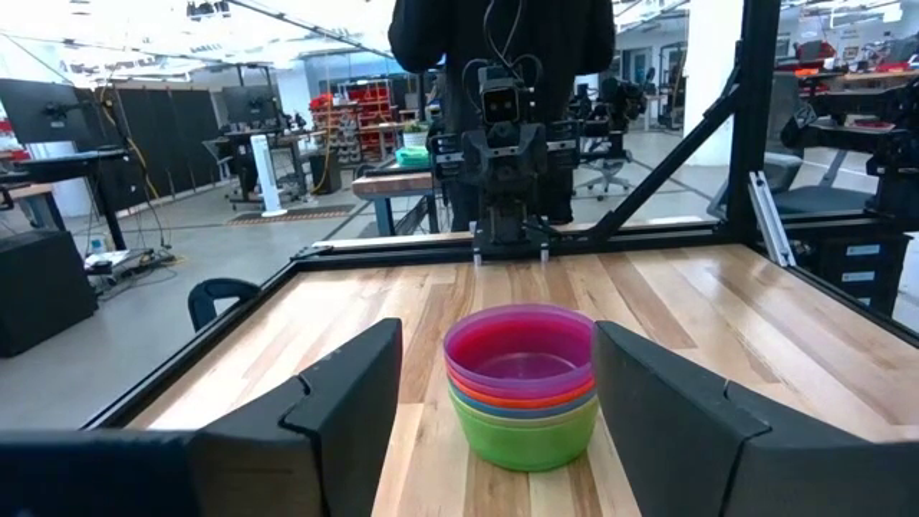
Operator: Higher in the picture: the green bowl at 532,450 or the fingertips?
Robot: The fingertips are higher in the picture.
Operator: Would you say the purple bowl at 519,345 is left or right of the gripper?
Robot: For alignment with the purple bowl at 519,345, the direction of travel is right.
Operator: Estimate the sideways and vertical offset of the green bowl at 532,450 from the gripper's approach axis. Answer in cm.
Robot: Aligning the claw with the green bowl at 532,450 in gripper coordinates takes 3.7 centimeters to the right and 17.4 centimeters down.
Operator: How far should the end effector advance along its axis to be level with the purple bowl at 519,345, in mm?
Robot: The approach-axis offset between the TCP and the purple bowl at 519,345 is 250 millimeters.
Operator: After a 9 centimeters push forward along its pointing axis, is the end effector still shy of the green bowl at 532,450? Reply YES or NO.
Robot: YES
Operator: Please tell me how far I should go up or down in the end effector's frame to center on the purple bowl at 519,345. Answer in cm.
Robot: For the arm to point straight at the purple bowl at 519,345, its up/down shift in the tool frame is 14.4 centimeters down.
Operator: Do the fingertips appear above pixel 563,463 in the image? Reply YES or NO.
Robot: YES.
